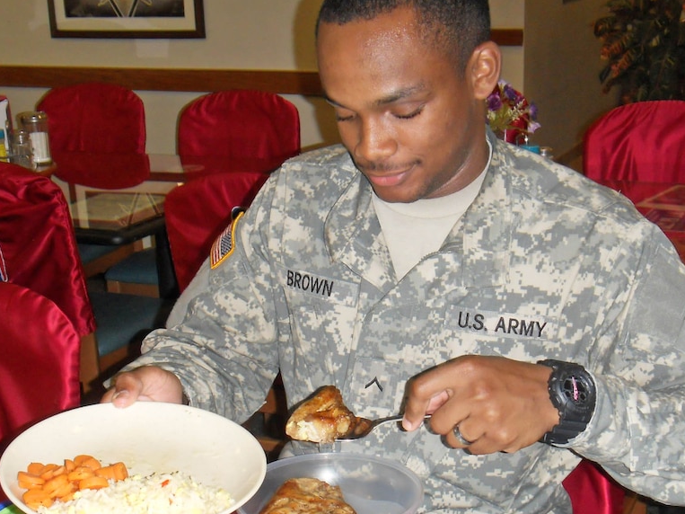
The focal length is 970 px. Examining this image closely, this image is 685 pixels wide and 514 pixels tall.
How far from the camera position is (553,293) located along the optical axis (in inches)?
55.0

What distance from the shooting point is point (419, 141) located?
1.32 meters

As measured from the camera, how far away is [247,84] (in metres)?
4.90

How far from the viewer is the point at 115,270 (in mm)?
3462

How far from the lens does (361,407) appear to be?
149cm

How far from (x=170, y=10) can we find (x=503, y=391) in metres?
4.22

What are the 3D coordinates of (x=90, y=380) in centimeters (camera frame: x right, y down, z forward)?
(-75, 37, 285)

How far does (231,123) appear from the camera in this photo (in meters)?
3.83

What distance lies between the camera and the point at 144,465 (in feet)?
3.87

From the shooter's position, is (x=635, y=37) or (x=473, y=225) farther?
(x=635, y=37)

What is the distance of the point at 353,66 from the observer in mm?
1282

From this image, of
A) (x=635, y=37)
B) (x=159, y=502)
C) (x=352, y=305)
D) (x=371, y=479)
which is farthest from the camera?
(x=635, y=37)

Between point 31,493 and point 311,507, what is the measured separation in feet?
1.07

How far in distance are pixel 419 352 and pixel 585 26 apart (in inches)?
241

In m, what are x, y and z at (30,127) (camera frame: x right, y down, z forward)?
(-1.15, -0.48, 3.54)

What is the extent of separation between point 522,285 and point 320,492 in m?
0.44

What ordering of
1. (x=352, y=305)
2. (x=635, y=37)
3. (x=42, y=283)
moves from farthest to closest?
(x=635, y=37)
(x=42, y=283)
(x=352, y=305)

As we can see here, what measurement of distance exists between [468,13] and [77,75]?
166 inches

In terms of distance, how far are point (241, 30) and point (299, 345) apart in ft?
11.7

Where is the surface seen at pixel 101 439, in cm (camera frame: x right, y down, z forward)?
(-31, 24, 123)

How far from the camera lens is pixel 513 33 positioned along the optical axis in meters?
5.09

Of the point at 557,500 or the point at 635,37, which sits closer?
the point at 557,500

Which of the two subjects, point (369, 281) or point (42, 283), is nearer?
point (369, 281)
